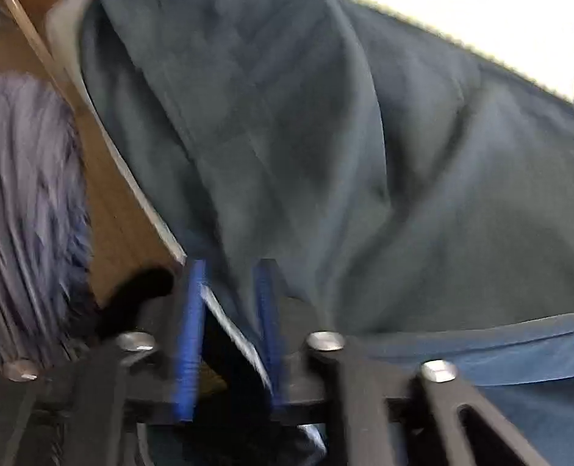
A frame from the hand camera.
<question>Of the two, the point at (302, 403) and the point at (423, 72), which one is farther back?
A. the point at (423, 72)
B. the point at (302, 403)</question>
<answer>A</answer>
<question>Which of the point at (147, 63) and the point at (482, 174) is at the front, depth-wise?
A. the point at (147, 63)
B. the point at (482, 174)</question>
<answer>B</answer>
<question>The point at (432, 256) is how far from the camera?
A. 11.0 cm
B. 18.8 cm</question>
<answer>B</answer>
<question>Is the point at (152, 14) located more distant from the camera compared to the point at (494, 160)?
A. Yes
B. No</question>
<answer>A</answer>
<question>So how far is the point at (482, 174) from the point at (423, 72)?
A. 2.1 cm
B. 8.2 cm
C. 16.1 cm
D. 4.2 cm</question>
<answer>B</answer>
